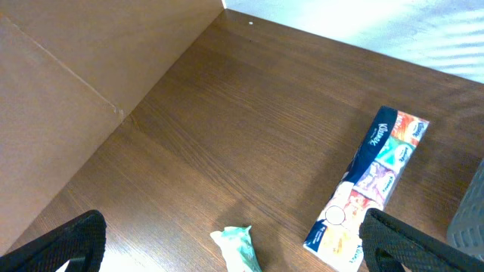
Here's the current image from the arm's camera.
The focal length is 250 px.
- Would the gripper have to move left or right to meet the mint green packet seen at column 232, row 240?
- Left.
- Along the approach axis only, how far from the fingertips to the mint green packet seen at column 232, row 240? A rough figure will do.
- 20 centimetres.
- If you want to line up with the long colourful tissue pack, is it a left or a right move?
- Right.
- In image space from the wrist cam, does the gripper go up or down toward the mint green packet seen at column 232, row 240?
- Down.
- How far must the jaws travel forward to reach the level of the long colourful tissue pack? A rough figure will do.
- 22 centimetres.
